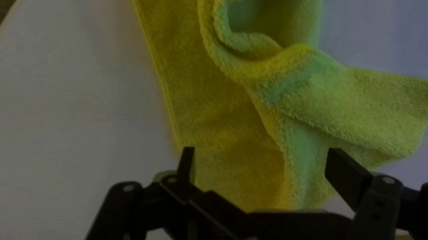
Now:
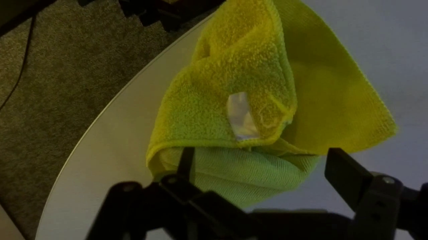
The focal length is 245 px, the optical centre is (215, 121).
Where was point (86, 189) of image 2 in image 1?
[32, 64]
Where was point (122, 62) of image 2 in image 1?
out of view
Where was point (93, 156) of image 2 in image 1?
[44, 15]
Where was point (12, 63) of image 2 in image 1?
out of view
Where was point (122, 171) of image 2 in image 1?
[85, 43]
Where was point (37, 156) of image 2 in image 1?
out of view
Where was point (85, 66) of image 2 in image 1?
out of view
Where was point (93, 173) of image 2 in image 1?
[43, 40]
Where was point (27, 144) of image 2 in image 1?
out of view
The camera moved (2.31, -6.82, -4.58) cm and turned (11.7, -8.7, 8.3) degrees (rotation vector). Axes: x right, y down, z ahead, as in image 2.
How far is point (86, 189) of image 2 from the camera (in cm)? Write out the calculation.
In image 1: (32, 64)
Lens distortion: small
With the camera's turn undone = (32, 64) rotated by (-11.7, 8.7, -8.3) degrees = (84, 139)
Parallax in y = 139 − 189 = -50 px
Pixels from centre = 139 − 121 = 18 px
Depth = (focal length × move down − pixels from centre × move ahead) ÷ parallax = (245 × (-6.82) − 18 × (-4.58)) ÷ (-50) = (-1670.9 − (-82.44)) ÷ (-50) = -1588.46 ÷ (-50) = 31.8 cm
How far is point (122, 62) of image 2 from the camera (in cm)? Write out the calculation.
In image 1: out of view, so can't triangulate
Depth by eye ≈ 106.0 cm
